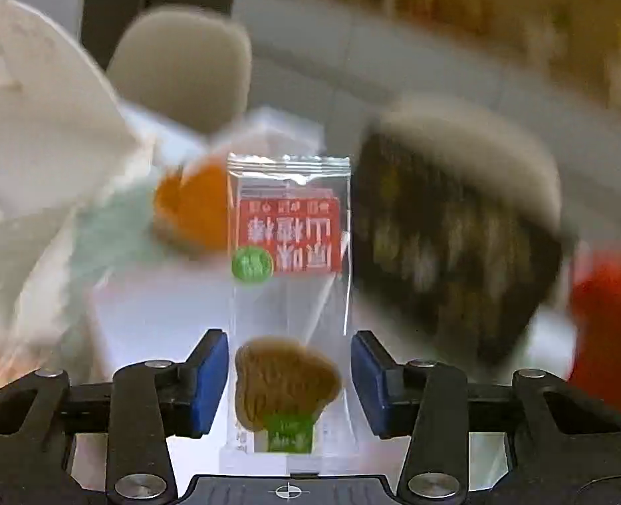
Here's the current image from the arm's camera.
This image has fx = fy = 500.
Question: Tell me how far into the scene the surface at <424, 259> sits, measured from the camera. In millimeters, please. A rough figure will do.
Answer: 466 millimeters

Question: am i right that the surface at <491, 276> is further from camera than the surface at <340, 4>
Answer: no

Question: Estimate depth: the surface at <401, 150>. In millimeters, please. A rough figure will do.
Answer: 458 millimeters

Question: Looking at this photo, what's the depth of the surface at <298, 102>, in millimeters? A rough figure will do.
Answer: 1383 millimeters

Question: If you measured straight from the surface at <401, 150> to the surface at <298, 102> with a ruler, what would you get, in millimeters? A rough figure will do.
Answer: 991 millimeters

Question: Can you see whether the surface at <254, 86> or the surface at <558, 14> is farther from the camera?
Answer: the surface at <254, 86>

Question: Measure how far the surface at <254, 86> and the surface at <558, 14> are from each other. In millimeters, please. A rough figure will do.
Answer: 916 millimeters

